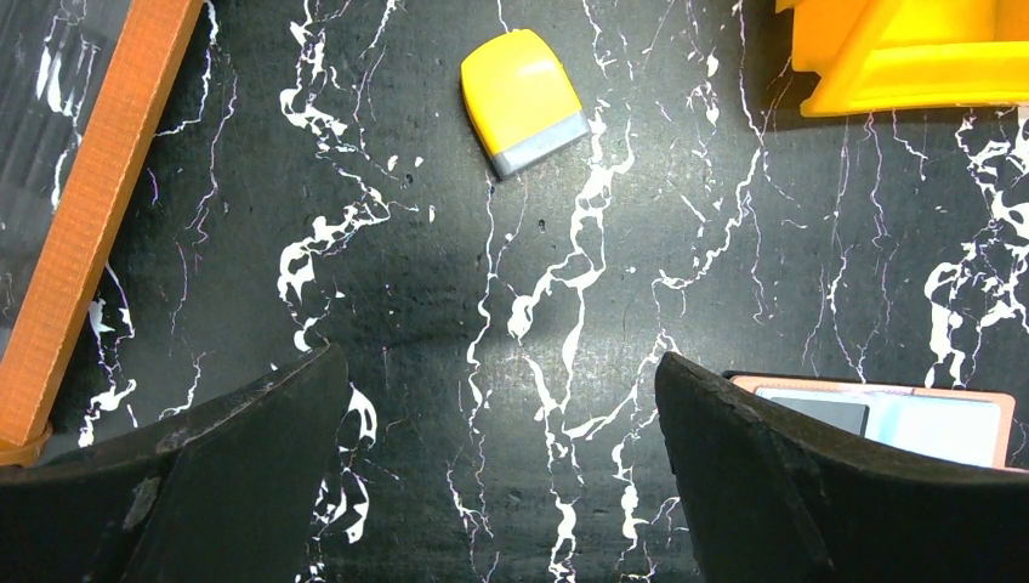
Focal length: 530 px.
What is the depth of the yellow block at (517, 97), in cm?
21.9
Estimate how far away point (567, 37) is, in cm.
23.6
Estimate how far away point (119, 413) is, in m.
0.242
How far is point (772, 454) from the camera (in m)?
0.084
